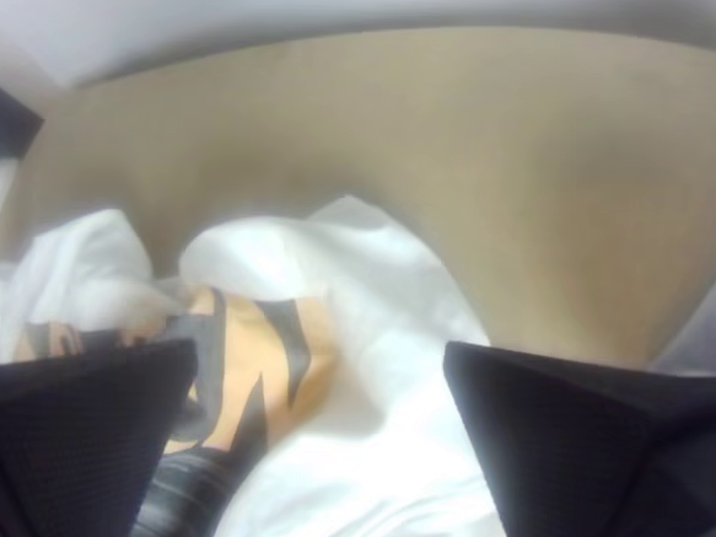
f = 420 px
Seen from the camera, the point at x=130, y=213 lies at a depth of 343 mm.
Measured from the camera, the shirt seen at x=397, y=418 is 161 mm away.
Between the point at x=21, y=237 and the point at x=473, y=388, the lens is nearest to the point at x=473, y=388.
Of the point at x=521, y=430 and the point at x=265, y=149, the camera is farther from the point at x=265, y=149.
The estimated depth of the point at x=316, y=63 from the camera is 310 mm.
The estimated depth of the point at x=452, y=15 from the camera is 376 mm.
